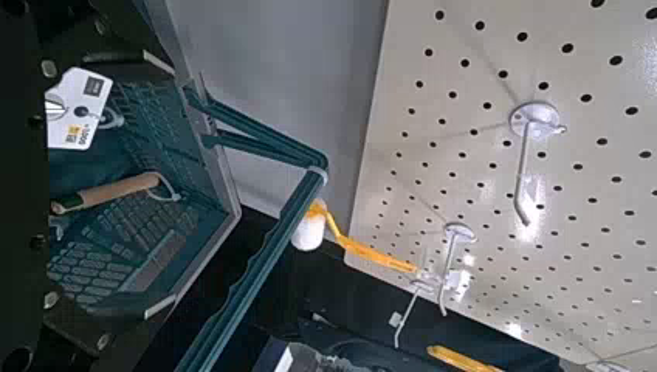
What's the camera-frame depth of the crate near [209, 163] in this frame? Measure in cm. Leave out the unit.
32.4
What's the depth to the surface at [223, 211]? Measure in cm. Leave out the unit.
39.5
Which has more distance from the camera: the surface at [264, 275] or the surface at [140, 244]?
surface at [140, 244]
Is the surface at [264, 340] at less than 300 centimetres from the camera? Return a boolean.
True
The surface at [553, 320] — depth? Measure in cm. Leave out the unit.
45.2
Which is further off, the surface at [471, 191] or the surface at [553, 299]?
surface at [553, 299]
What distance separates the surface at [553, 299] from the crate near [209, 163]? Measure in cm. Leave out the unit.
43.9
